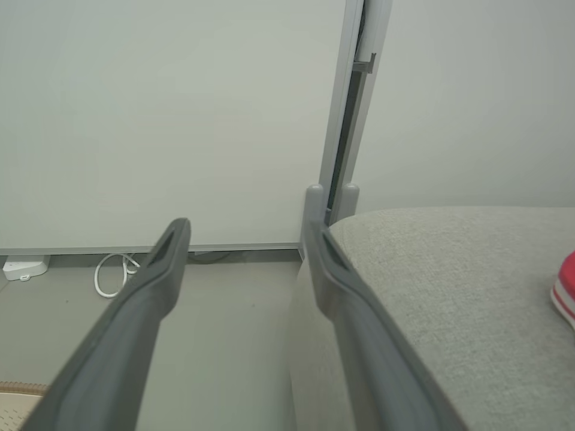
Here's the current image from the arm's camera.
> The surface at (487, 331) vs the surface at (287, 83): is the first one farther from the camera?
No.
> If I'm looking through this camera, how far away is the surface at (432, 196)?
Close to 725 millimetres.
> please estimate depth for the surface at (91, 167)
543 millimetres, roughly.
